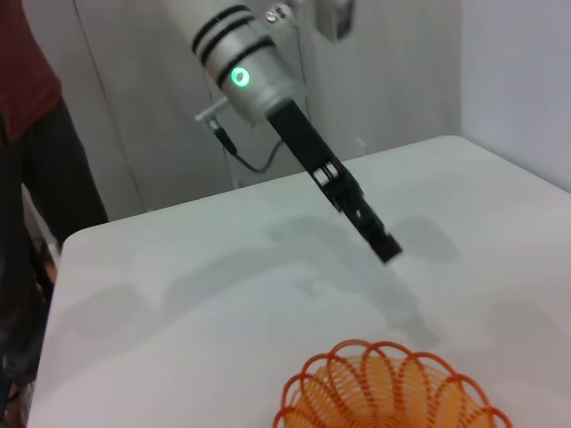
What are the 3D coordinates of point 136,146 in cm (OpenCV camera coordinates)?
(-55.8, -24.9, 194.7)

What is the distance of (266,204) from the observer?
0.738 metres

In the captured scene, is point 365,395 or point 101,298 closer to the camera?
point 365,395

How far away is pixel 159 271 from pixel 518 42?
51.4cm

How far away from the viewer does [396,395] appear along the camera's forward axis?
0.374m

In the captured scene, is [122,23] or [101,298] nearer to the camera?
[101,298]

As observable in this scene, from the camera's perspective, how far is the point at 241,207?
73.9cm

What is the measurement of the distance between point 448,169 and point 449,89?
0.328 meters

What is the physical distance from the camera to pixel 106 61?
1782 millimetres

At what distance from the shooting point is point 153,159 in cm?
198.0

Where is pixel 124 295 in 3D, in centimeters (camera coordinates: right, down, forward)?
(-18.2, 8.7, 59.0)

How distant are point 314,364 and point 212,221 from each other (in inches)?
13.46

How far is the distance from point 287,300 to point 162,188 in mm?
1587

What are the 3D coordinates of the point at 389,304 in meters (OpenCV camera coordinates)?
(0.094, 0.085, 0.518)

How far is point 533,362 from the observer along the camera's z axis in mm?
434

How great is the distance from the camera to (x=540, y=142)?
0.682m

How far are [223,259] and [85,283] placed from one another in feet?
0.523

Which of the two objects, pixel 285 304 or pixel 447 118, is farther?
pixel 447 118

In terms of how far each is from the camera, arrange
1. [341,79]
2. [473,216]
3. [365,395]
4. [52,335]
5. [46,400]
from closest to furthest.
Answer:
[365,395] → [46,400] → [52,335] → [473,216] → [341,79]

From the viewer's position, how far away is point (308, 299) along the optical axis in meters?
0.541

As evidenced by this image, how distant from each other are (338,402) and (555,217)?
37.9 centimetres

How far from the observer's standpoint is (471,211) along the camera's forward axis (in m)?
0.651

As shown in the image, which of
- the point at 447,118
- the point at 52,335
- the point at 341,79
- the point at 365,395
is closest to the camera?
the point at 365,395
